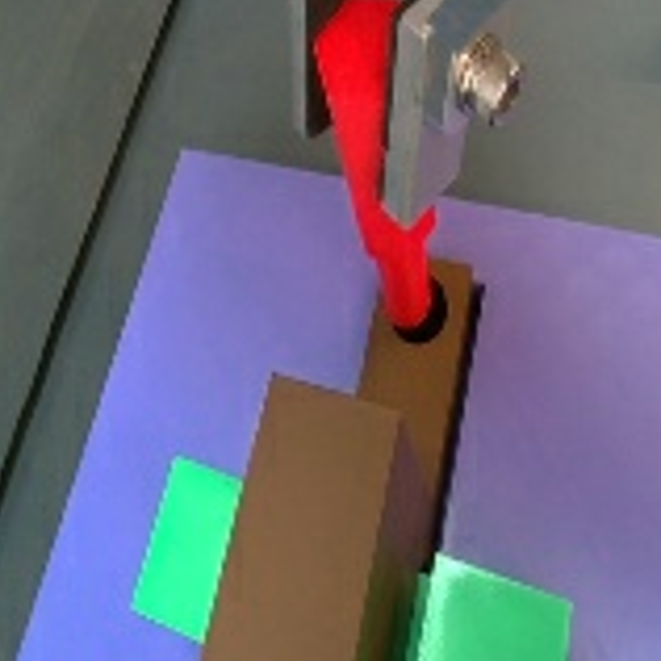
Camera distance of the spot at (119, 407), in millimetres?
around 246mm
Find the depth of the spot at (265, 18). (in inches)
around 14.1in
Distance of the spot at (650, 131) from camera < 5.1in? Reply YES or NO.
NO
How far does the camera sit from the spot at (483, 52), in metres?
around 0.113m
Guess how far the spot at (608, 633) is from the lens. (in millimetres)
around 188mm
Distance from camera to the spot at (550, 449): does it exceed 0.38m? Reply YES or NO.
NO
